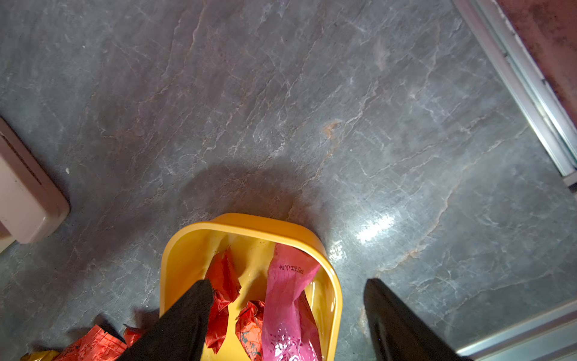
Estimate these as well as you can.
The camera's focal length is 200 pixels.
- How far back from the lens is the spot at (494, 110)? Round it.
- roughly 7 inches
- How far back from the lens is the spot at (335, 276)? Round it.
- roughly 6 inches
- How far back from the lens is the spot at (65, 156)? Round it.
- roughly 11 inches
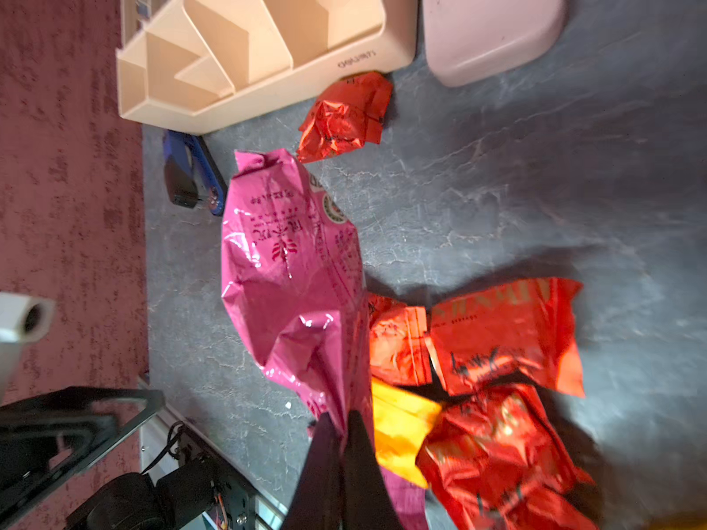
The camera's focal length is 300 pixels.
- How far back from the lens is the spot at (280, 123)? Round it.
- roughly 12 inches
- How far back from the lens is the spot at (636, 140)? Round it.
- roughly 6 inches
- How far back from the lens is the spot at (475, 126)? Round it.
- roughly 8 inches
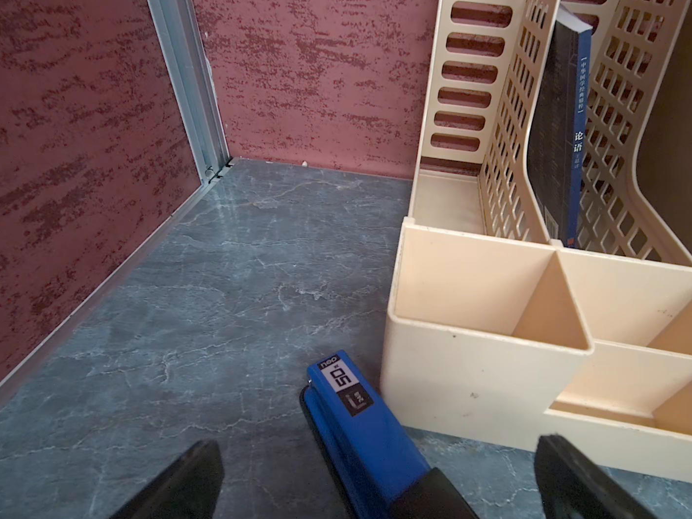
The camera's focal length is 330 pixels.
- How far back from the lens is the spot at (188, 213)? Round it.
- roughly 14 inches
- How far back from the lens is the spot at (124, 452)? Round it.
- roughly 8 inches
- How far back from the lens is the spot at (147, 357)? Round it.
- roughly 9 inches
